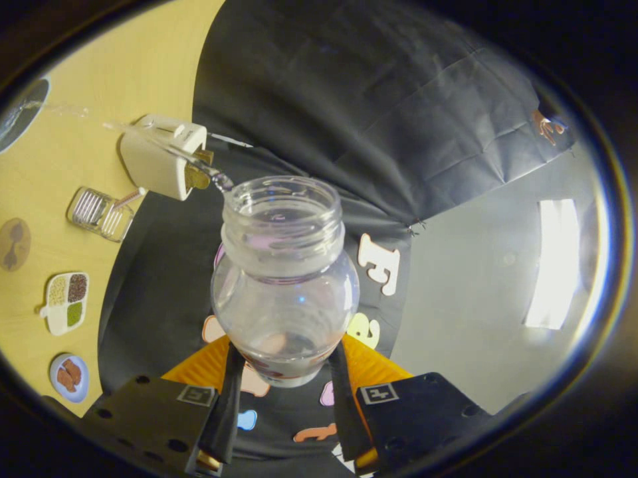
* **true distance the surface at (362, 320) to the surface at (444, 243):** 32.2 in.
* **est. distance the surface at (109, 239) to the surface at (146, 243):** 14.9 in.
* **depth at the surface at (302, 291):** 2.9 in.
* **the surface at (266, 393) distance from viewpoint:** 23.0 in.
* **depth reading for the surface at (362, 320):** 37.4 in.
